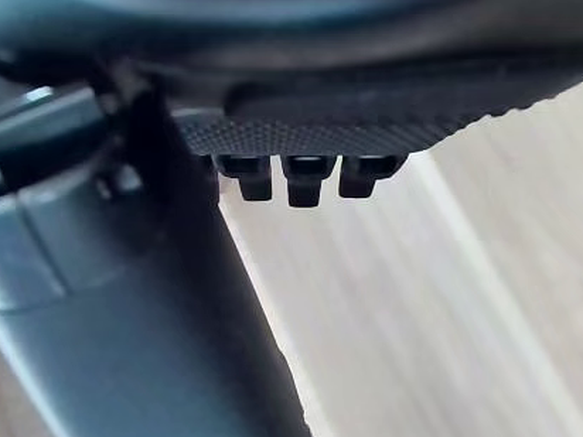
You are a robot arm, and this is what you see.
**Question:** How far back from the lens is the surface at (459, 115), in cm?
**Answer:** 6.0 cm

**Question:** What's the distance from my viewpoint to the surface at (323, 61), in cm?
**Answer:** 5.1 cm

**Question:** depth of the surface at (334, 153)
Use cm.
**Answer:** 8.1 cm

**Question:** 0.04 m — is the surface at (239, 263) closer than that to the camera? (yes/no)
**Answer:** No

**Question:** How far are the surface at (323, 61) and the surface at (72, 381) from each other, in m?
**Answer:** 0.048 m

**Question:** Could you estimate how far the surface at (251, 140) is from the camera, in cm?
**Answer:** 7.1 cm

